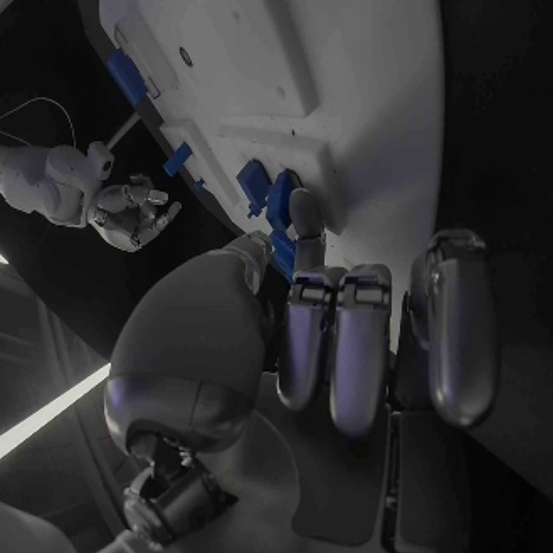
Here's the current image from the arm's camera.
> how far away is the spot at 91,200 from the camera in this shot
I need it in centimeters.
Around 29.8 cm.
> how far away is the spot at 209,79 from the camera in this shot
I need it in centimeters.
Around 11.8 cm.
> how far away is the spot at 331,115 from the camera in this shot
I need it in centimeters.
Around 8.6 cm.
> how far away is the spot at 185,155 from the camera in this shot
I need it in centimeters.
Around 25.3 cm.
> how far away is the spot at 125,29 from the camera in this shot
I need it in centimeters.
Around 12.0 cm.
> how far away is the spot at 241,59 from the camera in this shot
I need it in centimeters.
Around 8.4 cm.
